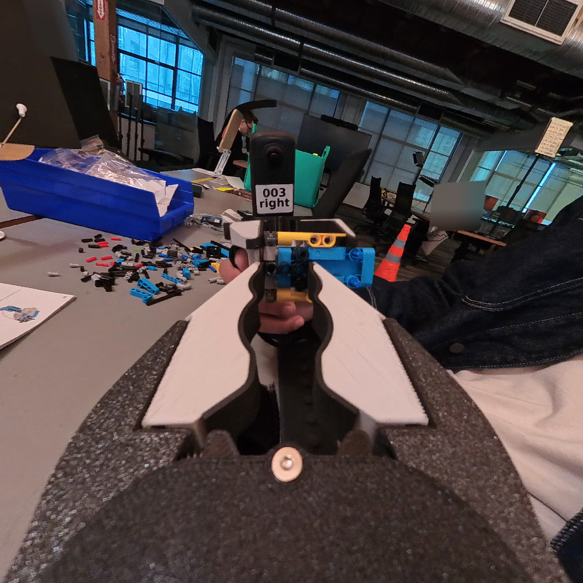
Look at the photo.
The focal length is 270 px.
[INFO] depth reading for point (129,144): 375 centimetres.
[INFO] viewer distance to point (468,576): 4 centimetres.
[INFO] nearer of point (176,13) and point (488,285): Point (488,285).
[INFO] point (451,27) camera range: 284 centimetres.
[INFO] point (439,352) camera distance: 37 centimetres.
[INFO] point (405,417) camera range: 6 centimetres.
